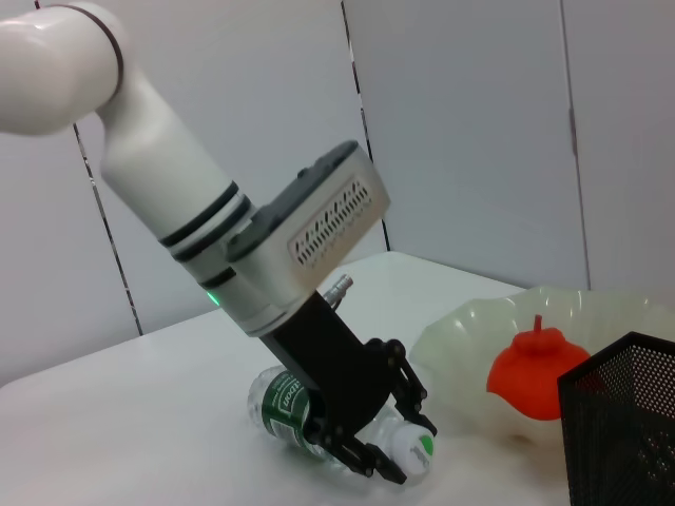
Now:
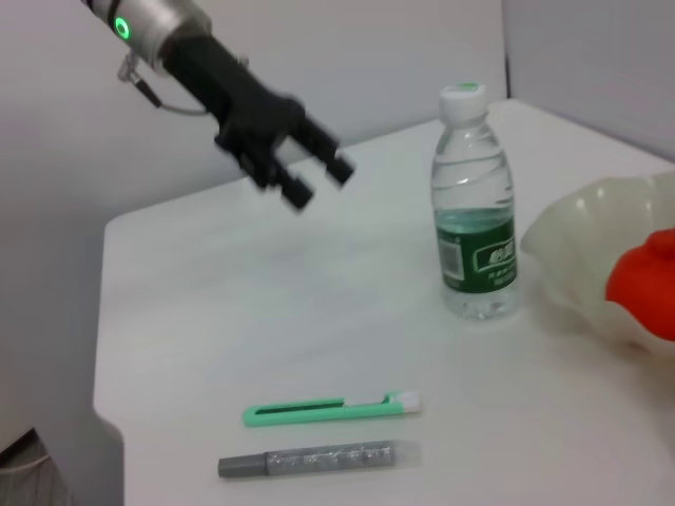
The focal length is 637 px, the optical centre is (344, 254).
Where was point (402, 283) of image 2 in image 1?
hidden
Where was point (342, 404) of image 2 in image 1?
out of view
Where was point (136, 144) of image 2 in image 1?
[31, 312]
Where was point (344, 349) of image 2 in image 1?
[255, 480]
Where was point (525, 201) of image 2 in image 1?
[412, 331]
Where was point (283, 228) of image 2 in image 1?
[186, 378]
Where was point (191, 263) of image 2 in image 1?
[90, 421]
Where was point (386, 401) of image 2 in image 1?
out of view
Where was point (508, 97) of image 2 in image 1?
[388, 250]
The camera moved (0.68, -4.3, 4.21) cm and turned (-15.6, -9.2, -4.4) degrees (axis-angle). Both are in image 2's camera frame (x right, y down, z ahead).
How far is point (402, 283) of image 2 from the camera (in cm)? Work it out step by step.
Match in image 1: hidden, so can't triangulate
Estimated depth: about 57.5 cm
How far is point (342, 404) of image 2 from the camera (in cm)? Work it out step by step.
Match in image 1: out of view, so can't triangulate
Estimated depth: about 44.2 cm
